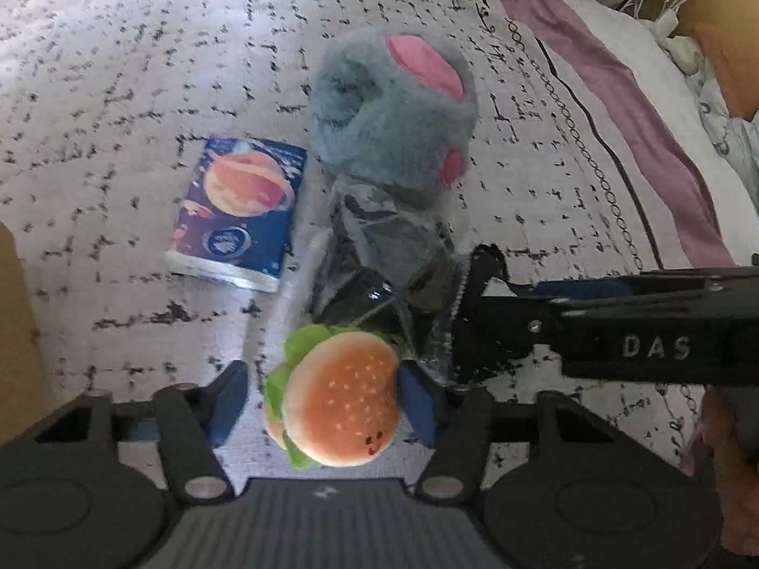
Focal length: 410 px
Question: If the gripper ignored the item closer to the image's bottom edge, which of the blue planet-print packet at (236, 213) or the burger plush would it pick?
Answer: the blue planet-print packet

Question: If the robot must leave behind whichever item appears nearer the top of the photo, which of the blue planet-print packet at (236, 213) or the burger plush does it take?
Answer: the burger plush

